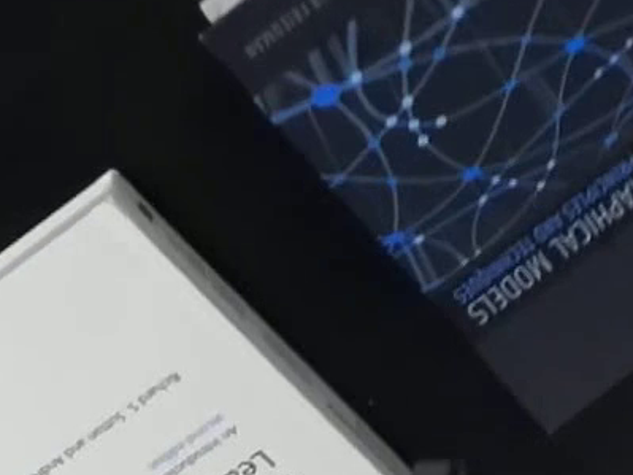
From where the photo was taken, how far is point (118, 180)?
1.557 feet

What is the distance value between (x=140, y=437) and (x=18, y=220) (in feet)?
0.338

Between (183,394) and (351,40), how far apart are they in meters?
0.168

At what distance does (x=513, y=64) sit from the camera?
17.15 inches

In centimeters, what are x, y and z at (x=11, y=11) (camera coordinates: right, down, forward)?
(-11.1, -8.4, 46.0)

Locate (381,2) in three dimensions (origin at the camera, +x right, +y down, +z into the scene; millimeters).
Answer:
(26, -87, 423)

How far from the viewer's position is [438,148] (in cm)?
44.4

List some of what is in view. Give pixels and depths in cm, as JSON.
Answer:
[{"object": "white book", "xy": [129, 432], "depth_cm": 48.7}, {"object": "thick dark-blue book", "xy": [559, 100], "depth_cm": 44.3}]

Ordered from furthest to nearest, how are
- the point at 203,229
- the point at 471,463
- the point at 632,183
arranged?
the point at 471,463 → the point at 203,229 → the point at 632,183

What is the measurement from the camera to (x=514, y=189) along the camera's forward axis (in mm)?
454

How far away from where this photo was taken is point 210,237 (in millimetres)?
500

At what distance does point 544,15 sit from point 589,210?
0.085 m

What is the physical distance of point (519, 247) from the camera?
1.516 feet

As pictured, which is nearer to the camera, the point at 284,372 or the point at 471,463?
the point at 284,372

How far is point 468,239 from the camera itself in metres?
0.459

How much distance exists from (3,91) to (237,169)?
0.093 metres

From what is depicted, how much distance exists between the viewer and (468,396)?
544mm
